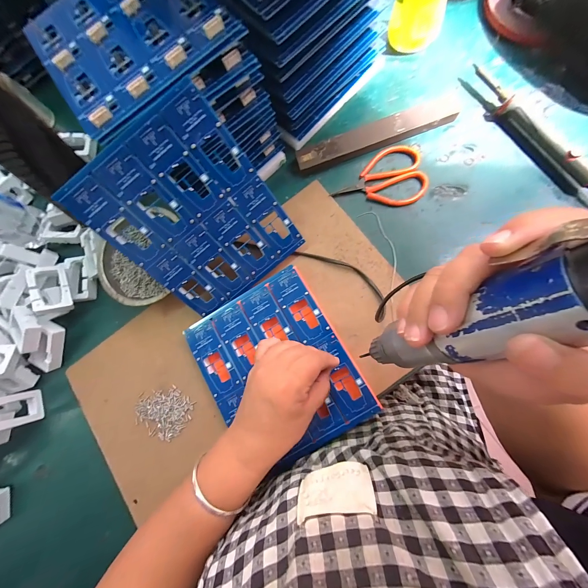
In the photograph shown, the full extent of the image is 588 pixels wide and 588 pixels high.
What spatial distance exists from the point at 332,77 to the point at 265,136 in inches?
4.30

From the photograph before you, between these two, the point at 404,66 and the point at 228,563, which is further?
the point at 404,66

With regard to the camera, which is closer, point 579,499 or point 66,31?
point 579,499

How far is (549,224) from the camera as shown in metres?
0.10

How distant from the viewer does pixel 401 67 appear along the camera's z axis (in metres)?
0.35

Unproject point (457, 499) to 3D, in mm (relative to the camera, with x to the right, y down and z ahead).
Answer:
(105, 132, 163)

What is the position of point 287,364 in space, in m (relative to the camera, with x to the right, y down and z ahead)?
(-0.006, 0.064, 0.229)

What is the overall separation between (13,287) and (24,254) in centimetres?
4.6

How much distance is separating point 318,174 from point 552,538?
375 millimetres

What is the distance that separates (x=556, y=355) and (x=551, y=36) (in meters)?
0.45

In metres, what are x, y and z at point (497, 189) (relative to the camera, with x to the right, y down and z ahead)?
(0.249, -0.128, 0.311)

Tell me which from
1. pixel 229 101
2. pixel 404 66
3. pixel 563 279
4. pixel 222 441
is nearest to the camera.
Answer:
pixel 563 279

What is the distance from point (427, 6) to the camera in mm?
303

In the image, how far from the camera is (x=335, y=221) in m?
0.33

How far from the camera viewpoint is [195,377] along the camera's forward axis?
326mm

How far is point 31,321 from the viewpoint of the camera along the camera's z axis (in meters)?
0.32

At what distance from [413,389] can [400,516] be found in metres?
0.23

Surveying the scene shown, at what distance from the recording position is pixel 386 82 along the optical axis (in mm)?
350

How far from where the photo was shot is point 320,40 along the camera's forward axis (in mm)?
275

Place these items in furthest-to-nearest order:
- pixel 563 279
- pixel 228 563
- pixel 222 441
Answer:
pixel 222 441
pixel 228 563
pixel 563 279

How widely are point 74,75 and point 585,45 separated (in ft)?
1.76

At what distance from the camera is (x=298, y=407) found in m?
0.22

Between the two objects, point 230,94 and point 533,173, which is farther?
point 533,173
